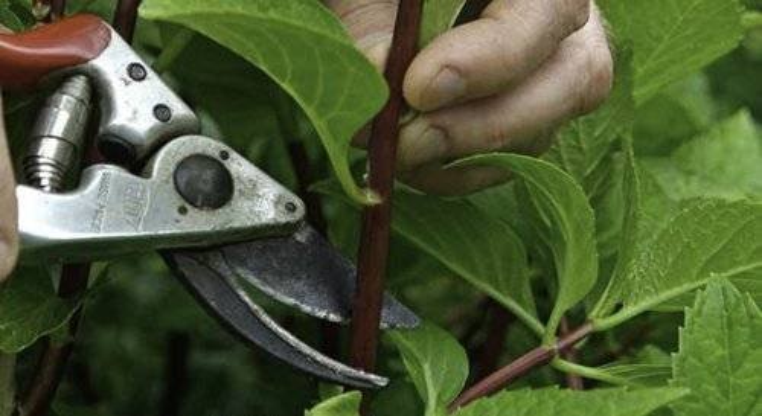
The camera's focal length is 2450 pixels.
the pivot bolt at pixel (203, 182) breadth ... 16 mm
longest side of the metal blade at pixel (255, 319) ... 66 mm
the metal blade at pixel (255, 319) camera range ... 627 mm
